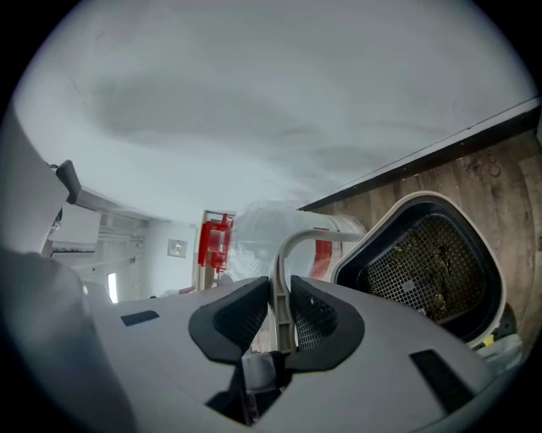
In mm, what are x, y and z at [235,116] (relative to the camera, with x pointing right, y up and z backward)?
(-75, 187, -207)

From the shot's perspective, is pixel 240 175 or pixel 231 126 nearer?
pixel 231 126

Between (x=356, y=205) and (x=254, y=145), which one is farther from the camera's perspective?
(x=356, y=205)

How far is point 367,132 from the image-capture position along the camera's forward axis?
0.188 metres

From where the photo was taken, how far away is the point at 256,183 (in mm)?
512

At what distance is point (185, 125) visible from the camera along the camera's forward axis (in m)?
0.226

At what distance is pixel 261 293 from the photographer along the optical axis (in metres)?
0.090

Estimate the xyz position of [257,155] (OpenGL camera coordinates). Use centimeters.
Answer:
(-4.6, 15.8, -33.0)

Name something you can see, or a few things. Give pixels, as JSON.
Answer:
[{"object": "mesh basket", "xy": [427, 262]}]

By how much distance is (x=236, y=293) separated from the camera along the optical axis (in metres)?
0.073

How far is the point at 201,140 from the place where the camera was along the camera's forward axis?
0.922ft

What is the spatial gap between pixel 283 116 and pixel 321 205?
0.542 metres

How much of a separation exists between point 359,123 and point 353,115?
0.021 meters

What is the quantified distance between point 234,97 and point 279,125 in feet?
0.322

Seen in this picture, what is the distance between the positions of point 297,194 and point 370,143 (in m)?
0.381

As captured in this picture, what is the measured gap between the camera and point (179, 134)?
25.4 centimetres

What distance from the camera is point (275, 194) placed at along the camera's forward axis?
2.023 feet

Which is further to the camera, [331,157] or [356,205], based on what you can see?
[356,205]
